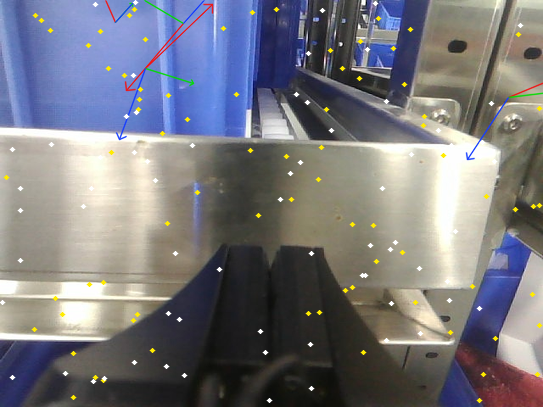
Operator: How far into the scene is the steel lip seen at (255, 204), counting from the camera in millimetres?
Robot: 186 mm
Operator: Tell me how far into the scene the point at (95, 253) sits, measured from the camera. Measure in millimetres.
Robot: 190 mm
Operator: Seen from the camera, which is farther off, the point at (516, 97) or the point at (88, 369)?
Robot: the point at (516, 97)
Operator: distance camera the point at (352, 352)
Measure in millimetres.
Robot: 76 mm
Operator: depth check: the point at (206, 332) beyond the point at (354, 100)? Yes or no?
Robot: no
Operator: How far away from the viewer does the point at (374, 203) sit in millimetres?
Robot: 188 mm
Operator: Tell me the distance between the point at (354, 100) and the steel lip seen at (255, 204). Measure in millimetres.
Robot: 179 mm
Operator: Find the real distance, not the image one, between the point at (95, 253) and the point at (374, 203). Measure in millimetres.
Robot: 127 mm
